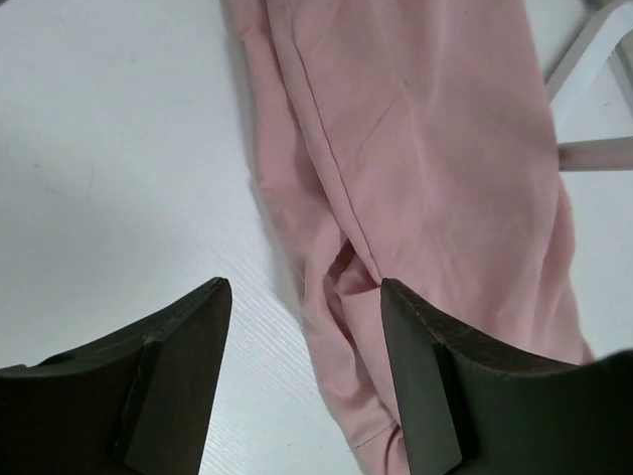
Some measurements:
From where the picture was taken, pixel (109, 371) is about 0.065 m away.
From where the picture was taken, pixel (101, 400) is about 0.061 m away.
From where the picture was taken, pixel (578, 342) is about 0.368 m away.
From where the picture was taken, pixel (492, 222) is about 0.302 m away.
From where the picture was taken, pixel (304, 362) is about 0.313 m away.
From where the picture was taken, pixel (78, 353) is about 0.078 m away.
